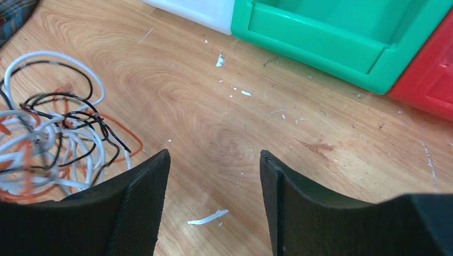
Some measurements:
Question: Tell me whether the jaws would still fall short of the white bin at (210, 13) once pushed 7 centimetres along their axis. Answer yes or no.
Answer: yes

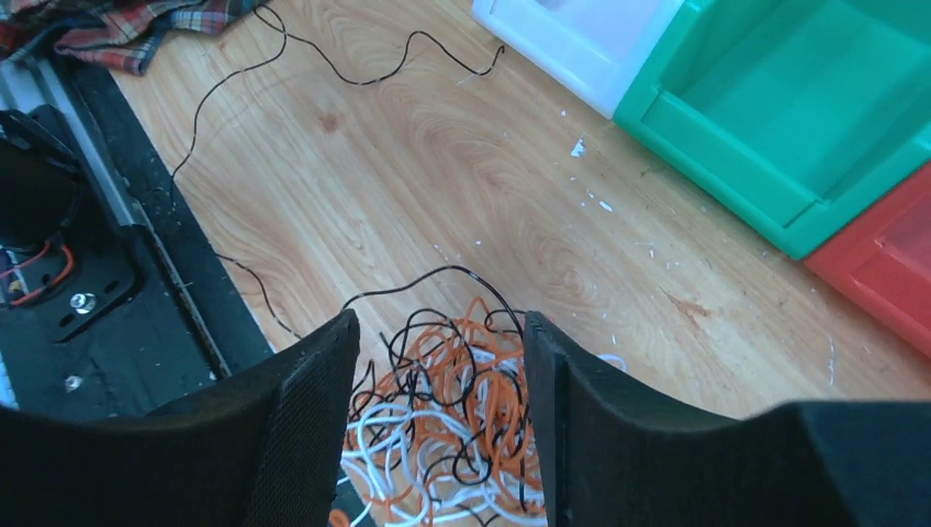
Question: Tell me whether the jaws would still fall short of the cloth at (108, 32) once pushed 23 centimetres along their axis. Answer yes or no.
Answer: yes

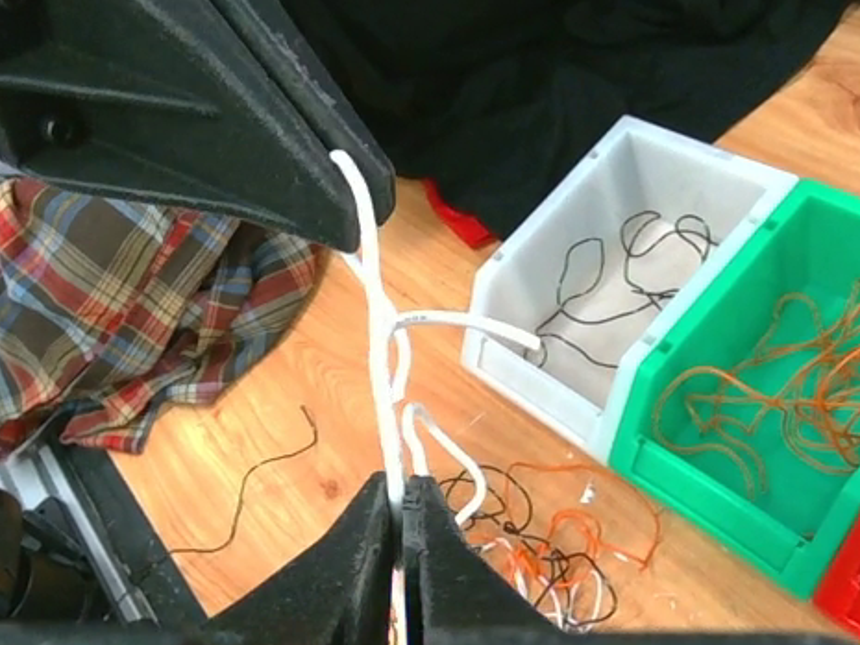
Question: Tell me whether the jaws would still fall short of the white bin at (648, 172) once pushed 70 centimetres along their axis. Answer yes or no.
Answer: no

